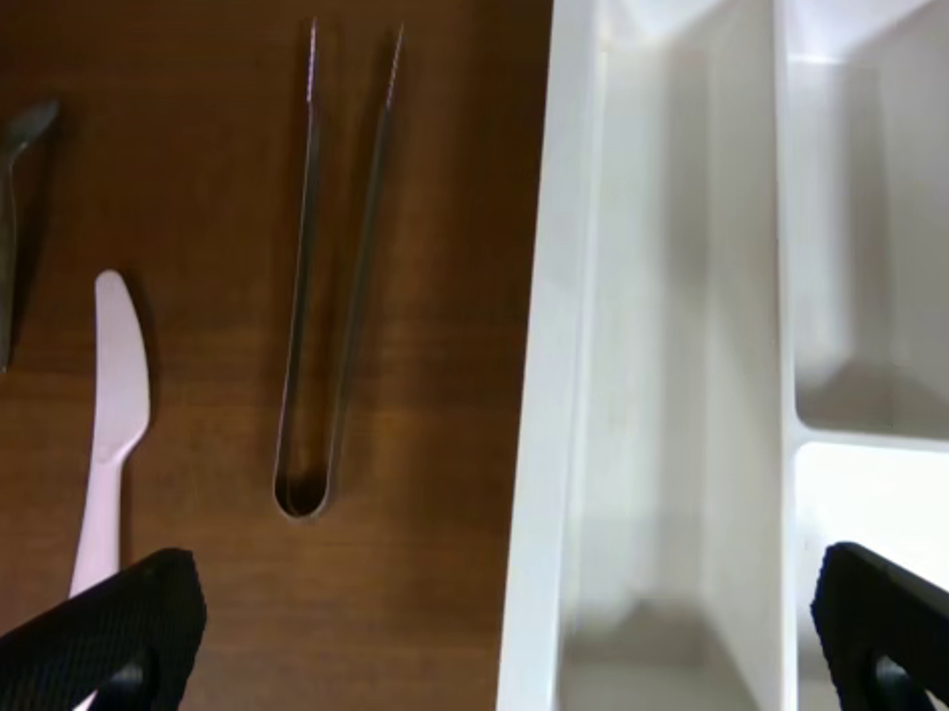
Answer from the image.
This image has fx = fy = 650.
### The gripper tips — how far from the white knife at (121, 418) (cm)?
About 23.5 cm.

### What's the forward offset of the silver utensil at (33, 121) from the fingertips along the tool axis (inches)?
About 9.6 in, forward only.

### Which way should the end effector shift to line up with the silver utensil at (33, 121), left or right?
Left, as far as I can tell.

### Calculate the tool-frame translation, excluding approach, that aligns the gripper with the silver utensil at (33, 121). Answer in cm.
Move 22.2 cm to the left and 3.7 cm up.

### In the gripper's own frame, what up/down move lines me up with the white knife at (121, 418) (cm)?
The up/down move of the end effector in its own frame that lines it up with the white knife at (121, 418) is 7.0 cm down.

